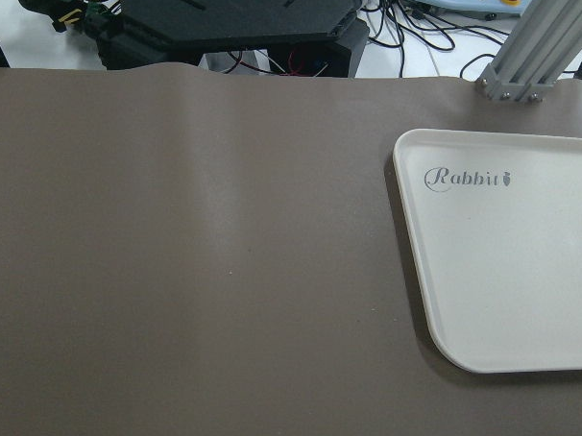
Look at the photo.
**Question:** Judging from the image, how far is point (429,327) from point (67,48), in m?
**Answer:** 0.544 metres

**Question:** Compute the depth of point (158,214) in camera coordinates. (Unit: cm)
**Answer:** 34.8 centimetres

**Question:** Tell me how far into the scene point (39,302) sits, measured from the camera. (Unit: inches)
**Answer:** 11.8 inches

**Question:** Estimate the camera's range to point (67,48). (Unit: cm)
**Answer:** 56.9 centimetres

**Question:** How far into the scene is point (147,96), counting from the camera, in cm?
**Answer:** 40.7 centimetres

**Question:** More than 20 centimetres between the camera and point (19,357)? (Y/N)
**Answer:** Y

